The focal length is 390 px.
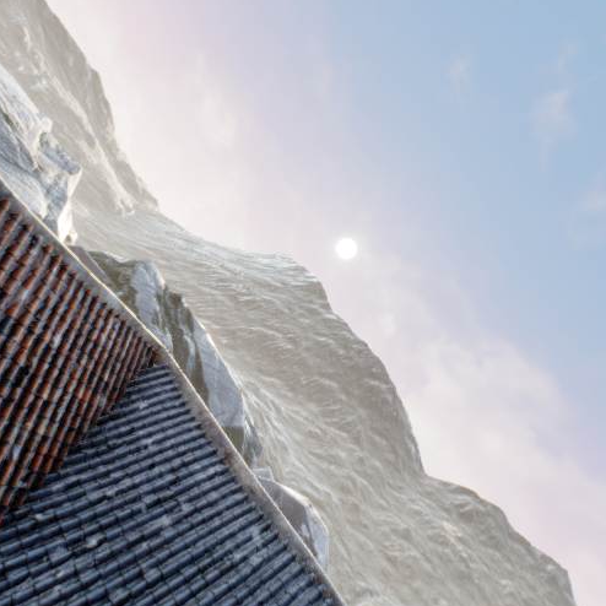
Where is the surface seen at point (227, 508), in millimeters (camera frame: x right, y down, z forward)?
(-1123, 3062, 5601)

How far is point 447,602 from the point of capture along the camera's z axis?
55.7m

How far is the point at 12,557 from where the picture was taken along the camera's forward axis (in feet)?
13.9

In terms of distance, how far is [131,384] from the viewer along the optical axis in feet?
22.7

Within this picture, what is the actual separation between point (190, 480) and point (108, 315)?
2960 millimetres

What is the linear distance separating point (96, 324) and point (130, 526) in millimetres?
3017

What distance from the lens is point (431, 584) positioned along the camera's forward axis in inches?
2242

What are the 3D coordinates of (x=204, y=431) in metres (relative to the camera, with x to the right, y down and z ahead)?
(-1.70, 2.23, 6.60)

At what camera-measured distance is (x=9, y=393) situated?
15.4 ft

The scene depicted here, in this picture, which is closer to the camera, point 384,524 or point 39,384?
point 39,384

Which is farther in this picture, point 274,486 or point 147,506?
point 274,486

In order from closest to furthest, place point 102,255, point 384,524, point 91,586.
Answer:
point 91,586
point 102,255
point 384,524

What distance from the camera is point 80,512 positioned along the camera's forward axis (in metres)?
4.91

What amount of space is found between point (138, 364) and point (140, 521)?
289 cm

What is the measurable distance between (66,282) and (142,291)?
56.7 feet

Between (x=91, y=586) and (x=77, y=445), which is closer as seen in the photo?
(x=91, y=586)

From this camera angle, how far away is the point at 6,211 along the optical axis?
4766 mm

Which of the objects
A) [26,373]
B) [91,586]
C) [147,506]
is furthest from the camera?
[147,506]

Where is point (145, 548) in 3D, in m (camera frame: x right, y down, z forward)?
(-2.00, 3.13, 4.76)

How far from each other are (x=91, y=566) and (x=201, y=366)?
18406 mm

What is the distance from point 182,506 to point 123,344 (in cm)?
291

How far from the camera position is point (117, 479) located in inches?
213
